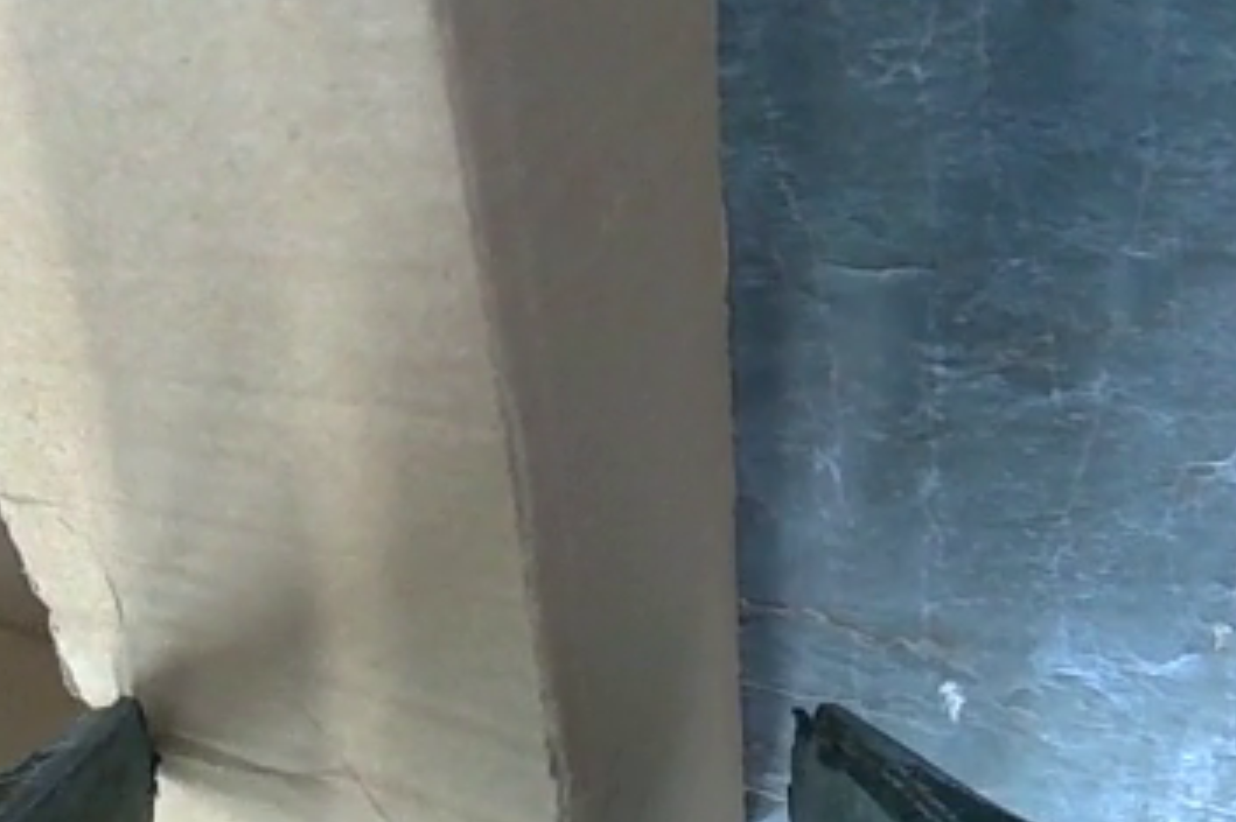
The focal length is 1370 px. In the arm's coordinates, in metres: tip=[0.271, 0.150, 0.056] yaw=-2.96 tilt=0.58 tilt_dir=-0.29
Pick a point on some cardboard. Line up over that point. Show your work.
Cardboard: pixel (246, 103)
Spot straight below the gripper: (466, 742)
Gap right in the image ~ -0.006 m
Gap up in the image ~ 0.073 m
Image right, in the arm's axes = (cos(yaw), sin(yaw)) = (cos(-2.96), sin(-2.96)) = (-0.984, -0.181)
Image up, in the arm's axes = (-sin(yaw), cos(yaw)) = (0.181, -0.984)
Move = gap right * image right + gap up * image up = -0.006 * (-0.984, -0.181) + 0.073 * (0.181, -0.984) = (0.019, -0.071) m
Target = tip + move = (0.271, 0.150) + (0.019, -0.071) = (0.290, 0.079) m
Length of the move = sqrt(0.019**2 + (-0.071)**2) = 0.073 m
Lined up before the move (within 0.02 m)? 0.073 >= 0.02, so no
